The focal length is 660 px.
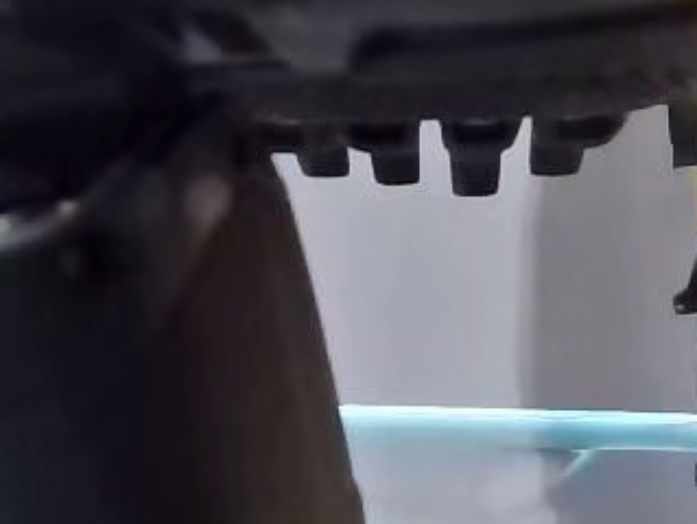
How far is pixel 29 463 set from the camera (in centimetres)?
5.5

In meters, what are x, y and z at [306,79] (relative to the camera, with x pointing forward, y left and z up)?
(0.067, 0.004, 0.019)

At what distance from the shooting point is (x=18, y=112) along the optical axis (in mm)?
69

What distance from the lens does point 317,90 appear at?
0.07m

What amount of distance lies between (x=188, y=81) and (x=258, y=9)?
11mm

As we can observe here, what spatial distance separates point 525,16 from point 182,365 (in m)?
0.04

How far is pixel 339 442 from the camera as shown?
87mm

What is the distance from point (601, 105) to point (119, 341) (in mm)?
51

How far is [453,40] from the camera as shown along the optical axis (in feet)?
0.19

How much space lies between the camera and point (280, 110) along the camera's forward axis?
0.07 metres

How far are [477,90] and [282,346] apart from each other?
32 millimetres

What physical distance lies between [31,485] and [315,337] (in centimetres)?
3.0

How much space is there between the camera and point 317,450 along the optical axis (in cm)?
8.2

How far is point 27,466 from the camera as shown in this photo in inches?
2.18

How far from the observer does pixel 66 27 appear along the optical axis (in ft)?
0.23

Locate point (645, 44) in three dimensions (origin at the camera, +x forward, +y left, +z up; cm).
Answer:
(6.1, -2.9, 2.1)

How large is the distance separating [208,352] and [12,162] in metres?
0.03

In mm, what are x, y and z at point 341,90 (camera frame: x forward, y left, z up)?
(67, 1, 18)
